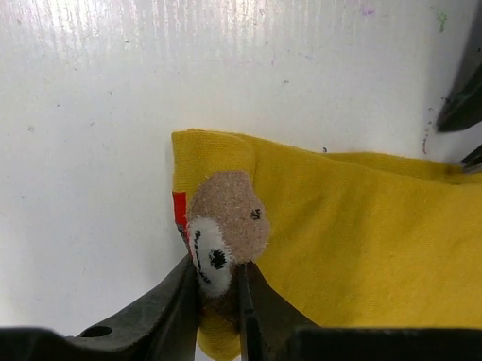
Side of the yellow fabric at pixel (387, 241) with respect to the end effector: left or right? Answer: right
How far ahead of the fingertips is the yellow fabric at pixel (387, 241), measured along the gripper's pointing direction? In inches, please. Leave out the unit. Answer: 0.6
